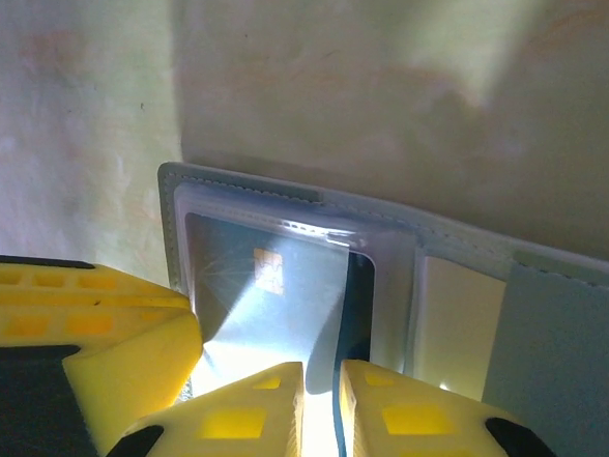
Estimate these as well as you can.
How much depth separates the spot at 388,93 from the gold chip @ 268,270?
approx. 2.2cm
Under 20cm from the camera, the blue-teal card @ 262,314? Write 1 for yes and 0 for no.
1
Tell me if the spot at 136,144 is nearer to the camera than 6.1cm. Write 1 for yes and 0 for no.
0
